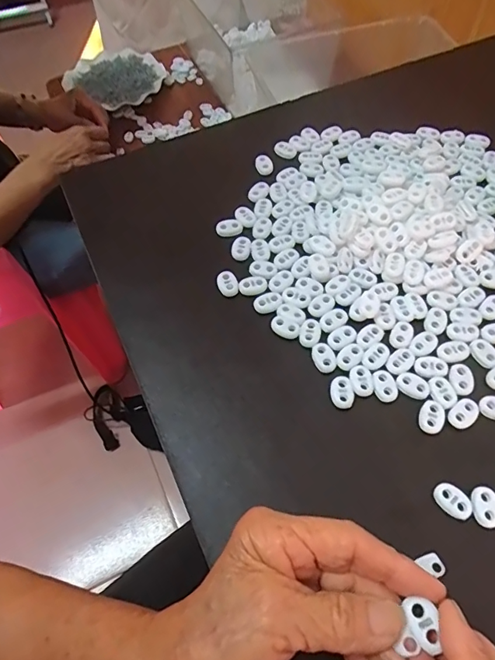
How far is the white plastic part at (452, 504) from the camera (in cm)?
27.4
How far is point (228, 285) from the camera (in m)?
0.356
